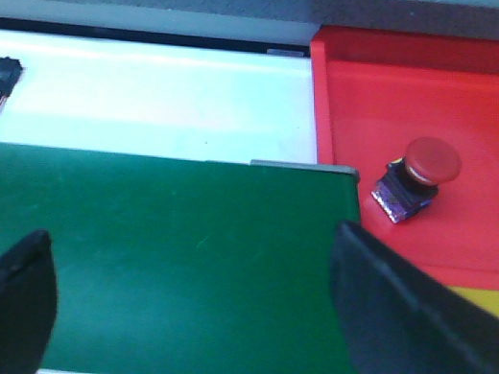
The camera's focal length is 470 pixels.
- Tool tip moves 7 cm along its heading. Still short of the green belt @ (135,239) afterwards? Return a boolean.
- True
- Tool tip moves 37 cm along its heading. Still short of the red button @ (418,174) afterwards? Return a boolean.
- False
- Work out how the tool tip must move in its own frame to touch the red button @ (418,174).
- Right 15.7 cm, down 7.0 cm, forward 19.6 cm
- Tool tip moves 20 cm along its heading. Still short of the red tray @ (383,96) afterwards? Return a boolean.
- True
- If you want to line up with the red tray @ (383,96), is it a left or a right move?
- Right
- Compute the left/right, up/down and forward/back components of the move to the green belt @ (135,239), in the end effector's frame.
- Left 3.6 cm, down 9.9 cm, forward 16.2 cm
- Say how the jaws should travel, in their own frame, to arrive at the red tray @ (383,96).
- Right 18.5 cm, down 5.4 cm, forward 33.4 cm
